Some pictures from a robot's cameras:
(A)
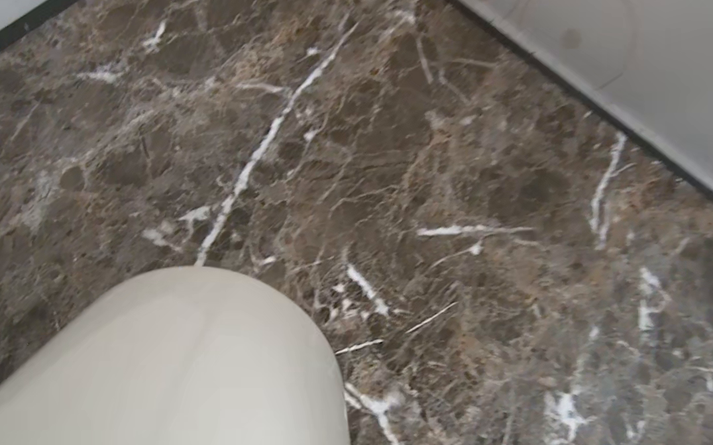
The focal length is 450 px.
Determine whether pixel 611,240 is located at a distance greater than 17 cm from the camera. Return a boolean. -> True
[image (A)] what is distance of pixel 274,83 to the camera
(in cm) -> 34.2
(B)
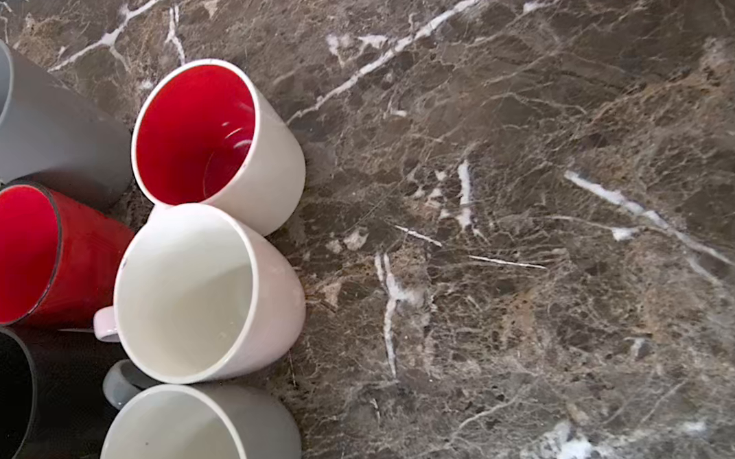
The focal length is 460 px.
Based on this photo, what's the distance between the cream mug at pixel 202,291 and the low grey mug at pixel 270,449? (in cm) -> 9.3
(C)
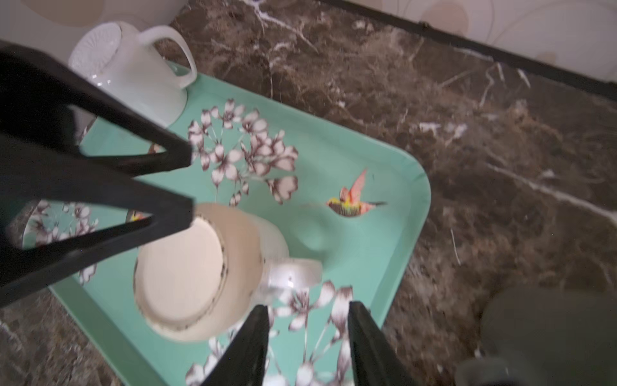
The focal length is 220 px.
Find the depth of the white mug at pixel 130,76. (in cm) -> 22.9
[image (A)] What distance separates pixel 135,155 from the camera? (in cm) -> 30.2
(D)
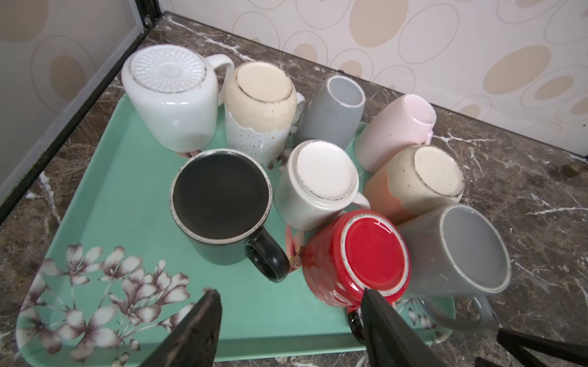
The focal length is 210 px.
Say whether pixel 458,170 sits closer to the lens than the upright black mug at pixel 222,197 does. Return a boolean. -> False
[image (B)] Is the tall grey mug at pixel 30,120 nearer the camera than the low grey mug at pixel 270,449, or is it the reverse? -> low grey mug
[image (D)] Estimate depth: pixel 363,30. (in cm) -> 42.7
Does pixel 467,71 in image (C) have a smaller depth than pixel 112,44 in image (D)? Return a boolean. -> True
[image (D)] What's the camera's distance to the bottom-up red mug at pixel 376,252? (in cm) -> 19.4
